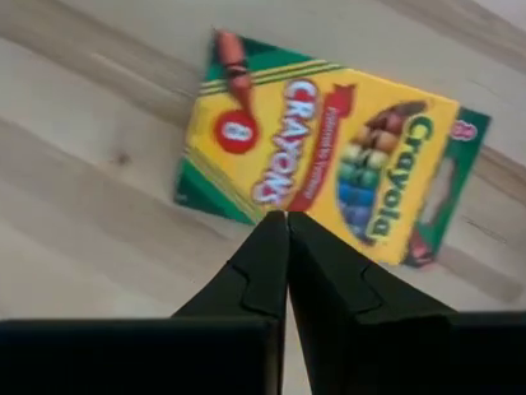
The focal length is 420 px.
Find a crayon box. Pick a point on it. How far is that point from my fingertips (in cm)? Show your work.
Where the fingertips would meet: at (295, 237), depth ≈ 10.9 cm
Crayon box: at (320, 139), depth ≈ 16.2 cm
Ahead = object depth − fingertip depth = 16.2 − 10.9 = 5.3 cm
Right of the fingertips ≈ 1.5 cm
Down from the fingertips ≈ -2.9 cm
Total distance = √(ahead² + right² + down²) = √(5.3² + 1.5² + (-2.9)²) = 6.2 cm
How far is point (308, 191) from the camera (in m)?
0.167
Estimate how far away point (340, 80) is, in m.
0.158
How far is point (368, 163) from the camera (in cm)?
16.4
